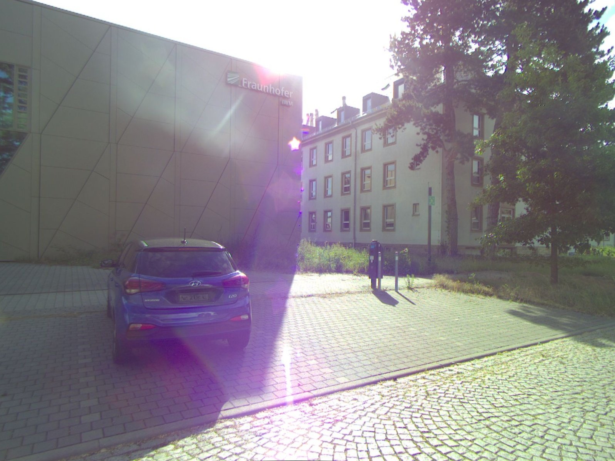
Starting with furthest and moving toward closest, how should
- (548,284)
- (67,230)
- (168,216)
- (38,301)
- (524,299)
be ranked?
(168,216), (67,230), (548,284), (524,299), (38,301)

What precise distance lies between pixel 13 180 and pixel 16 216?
1.36 metres

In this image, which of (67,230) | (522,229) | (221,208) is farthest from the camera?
(221,208)

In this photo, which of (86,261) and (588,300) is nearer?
(588,300)

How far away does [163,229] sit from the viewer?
17336mm

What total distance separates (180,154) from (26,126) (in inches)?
235

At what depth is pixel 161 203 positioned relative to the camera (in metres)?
17.3

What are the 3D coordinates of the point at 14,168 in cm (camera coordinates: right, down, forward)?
(-1133, -230, 1434)

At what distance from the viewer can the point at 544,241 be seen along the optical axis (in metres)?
13.3

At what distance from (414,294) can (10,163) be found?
15435 mm

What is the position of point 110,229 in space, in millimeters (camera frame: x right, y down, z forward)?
(-8496, -56, 16124)

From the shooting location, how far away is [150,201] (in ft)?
55.8

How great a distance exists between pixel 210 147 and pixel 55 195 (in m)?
6.96

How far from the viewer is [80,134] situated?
1556 centimetres

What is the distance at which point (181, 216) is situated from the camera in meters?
17.8

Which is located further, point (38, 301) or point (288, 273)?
point (288, 273)

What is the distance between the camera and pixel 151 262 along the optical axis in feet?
15.6

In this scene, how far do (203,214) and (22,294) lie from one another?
10613 millimetres

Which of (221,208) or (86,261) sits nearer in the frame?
(86,261)

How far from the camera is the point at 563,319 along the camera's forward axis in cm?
766

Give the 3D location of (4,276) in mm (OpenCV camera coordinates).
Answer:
(-8208, 1206, 10028)

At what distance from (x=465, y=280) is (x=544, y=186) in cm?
369

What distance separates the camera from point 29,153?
14602 millimetres
